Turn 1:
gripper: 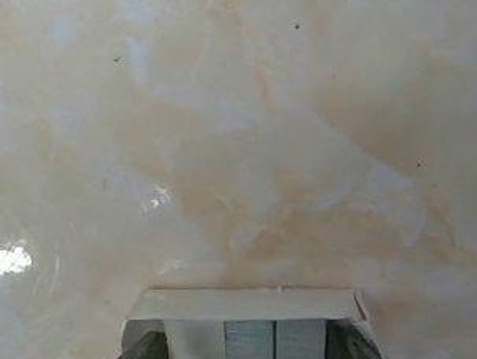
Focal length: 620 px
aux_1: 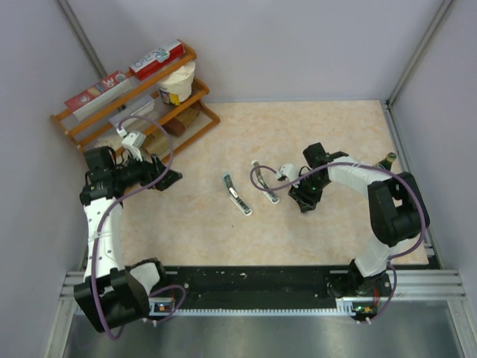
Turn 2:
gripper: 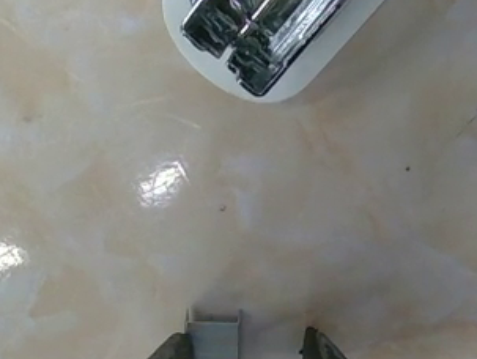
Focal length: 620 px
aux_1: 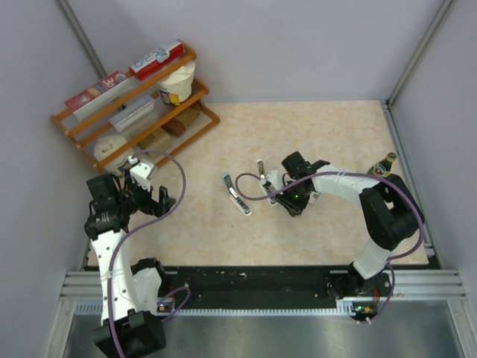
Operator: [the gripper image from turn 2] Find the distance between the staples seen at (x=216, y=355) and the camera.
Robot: About 14.9 centimeters
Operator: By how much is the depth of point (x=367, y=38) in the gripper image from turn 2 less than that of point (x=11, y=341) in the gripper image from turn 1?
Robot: 5.8 centimeters
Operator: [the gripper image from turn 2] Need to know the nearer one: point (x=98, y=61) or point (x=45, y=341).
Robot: Point (x=98, y=61)
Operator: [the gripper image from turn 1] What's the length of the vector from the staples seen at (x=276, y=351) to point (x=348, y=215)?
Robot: About 3.7 centimeters
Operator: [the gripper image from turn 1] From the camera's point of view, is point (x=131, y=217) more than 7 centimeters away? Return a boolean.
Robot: True
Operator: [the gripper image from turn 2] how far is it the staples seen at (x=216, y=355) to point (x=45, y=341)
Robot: About 4.5 centimeters
